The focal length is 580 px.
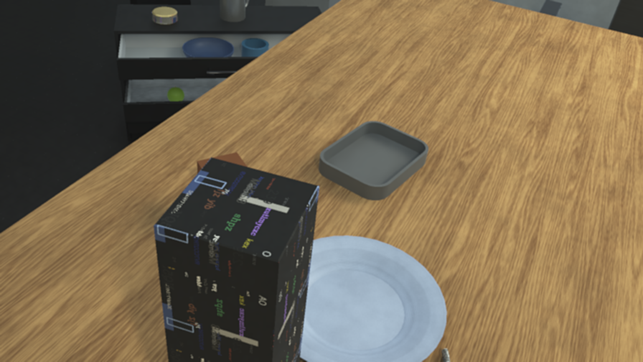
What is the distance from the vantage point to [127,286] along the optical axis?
54.2 cm

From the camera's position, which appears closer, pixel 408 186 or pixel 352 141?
pixel 408 186

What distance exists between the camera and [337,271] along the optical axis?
22.68 inches

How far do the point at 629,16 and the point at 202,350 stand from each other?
160.2 centimetres

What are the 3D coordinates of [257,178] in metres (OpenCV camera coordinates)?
(-0.038, -0.001, 0.343)

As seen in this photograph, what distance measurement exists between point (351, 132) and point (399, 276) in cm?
24.2

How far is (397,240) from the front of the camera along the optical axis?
62.7 cm

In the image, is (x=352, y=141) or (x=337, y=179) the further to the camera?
(x=352, y=141)

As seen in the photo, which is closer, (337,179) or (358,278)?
(358,278)

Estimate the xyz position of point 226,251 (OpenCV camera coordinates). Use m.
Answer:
(-0.049, 0.036, 0.299)

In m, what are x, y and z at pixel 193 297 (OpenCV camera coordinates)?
(-0.072, 0.066, 0.329)

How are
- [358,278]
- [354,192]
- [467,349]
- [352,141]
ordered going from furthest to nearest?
[352,141], [354,192], [358,278], [467,349]

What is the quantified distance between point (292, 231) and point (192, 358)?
0.119m

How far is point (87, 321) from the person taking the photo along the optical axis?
507 millimetres

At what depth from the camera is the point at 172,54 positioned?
6.653ft

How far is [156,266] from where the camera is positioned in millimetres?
565

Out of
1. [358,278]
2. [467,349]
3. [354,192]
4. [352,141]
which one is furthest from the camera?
[352,141]

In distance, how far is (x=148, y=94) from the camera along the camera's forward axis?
2131 mm

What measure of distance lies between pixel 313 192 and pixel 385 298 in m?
0.250

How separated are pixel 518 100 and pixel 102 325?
2.258 feet

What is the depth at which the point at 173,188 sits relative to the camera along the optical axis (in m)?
0.661

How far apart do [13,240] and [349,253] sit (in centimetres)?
33.2

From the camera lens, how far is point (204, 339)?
34.8 cm
